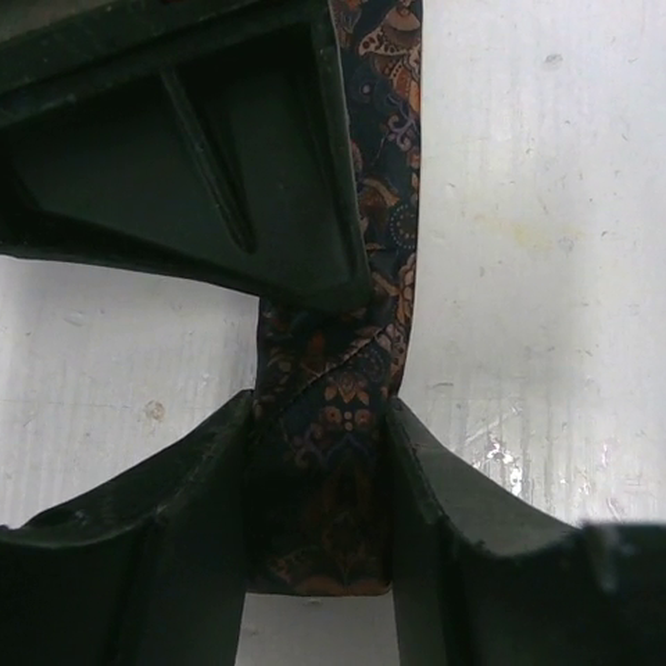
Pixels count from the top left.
Question: How far do the arm's fingertips sit from the fabric at x=317, y=502?
Answer: 29 millimeters

